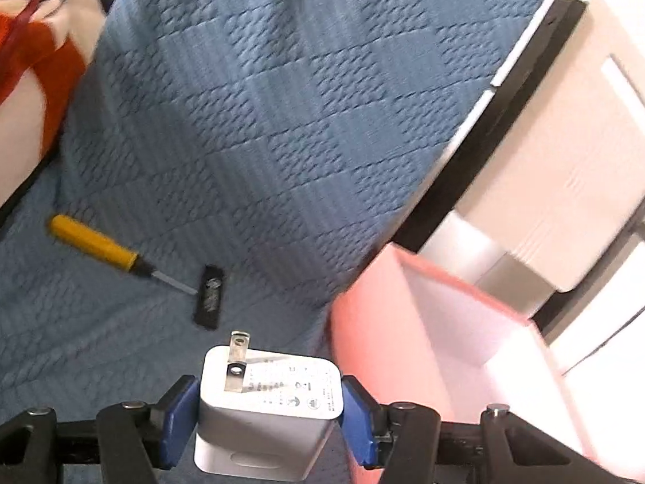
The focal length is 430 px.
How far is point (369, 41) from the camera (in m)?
0.344
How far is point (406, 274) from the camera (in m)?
0.486
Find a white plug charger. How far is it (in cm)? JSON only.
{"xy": [268, 413], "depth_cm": 12.7}
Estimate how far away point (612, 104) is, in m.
0.371
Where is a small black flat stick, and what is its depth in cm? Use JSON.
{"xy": [210, 295], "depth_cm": 43.7}
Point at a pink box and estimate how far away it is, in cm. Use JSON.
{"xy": [385, 338], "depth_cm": 40.8}
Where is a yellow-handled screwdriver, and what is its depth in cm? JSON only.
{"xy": [98, 244], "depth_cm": 39.6}
